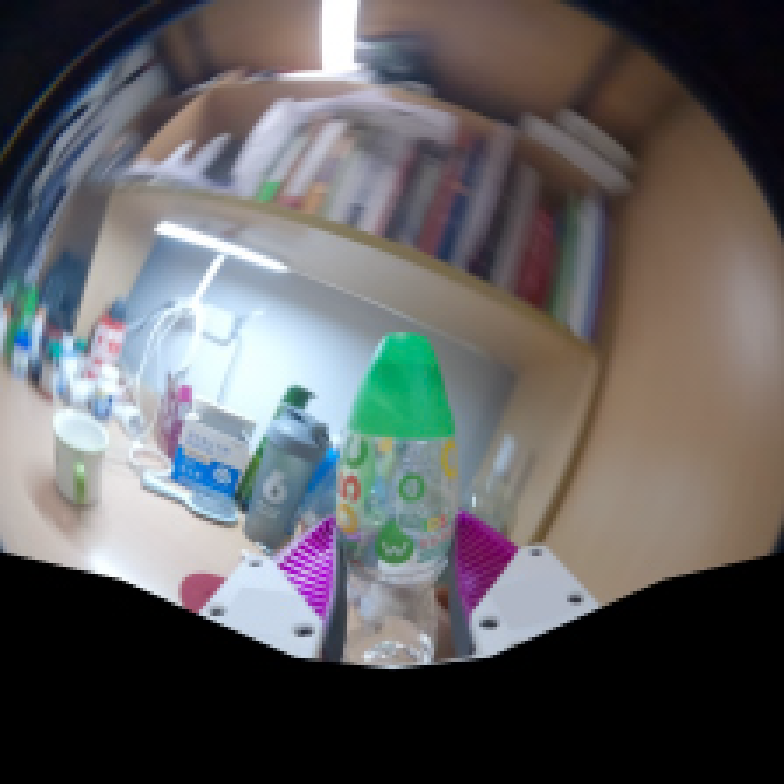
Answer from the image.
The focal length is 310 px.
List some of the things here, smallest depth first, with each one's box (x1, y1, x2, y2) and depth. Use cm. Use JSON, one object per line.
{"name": "book", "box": [452, 122, 518, 270], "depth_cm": 35.1}
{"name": "book", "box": [276, 119, 346, 210], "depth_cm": 35.8}
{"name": "book", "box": [469, 168, 514, 280], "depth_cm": 36.0}
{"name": "book", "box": [438, 136, 486, 262], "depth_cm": 36.4}
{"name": "book", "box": [301, 130, 357, 214], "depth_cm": 36.5}
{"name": "book", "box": [490, 164, 542, 294], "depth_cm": 36.6}
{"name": "book", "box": [416, 126, 469, 256], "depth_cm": 36.9}
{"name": "book", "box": [564, 192, 606, 340], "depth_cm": 37.2}
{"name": "book", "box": [256, 122, 312, 203], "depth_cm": 37.7}
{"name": "book", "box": [357, 133, 416, 234], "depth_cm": 38.6}
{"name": "book", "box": [396, 144, 444, 245], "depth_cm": 39.5}
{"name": "gray shaker bottle", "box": [245, 406, 329, 550], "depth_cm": 39.9}
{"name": "book", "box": [518, 206, 556, 308], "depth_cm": 40.9}
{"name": "book", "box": [550, 196, 578, 326], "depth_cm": 41.3}
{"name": "green bottle", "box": [234, 385, 315, 511], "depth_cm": 49.4}

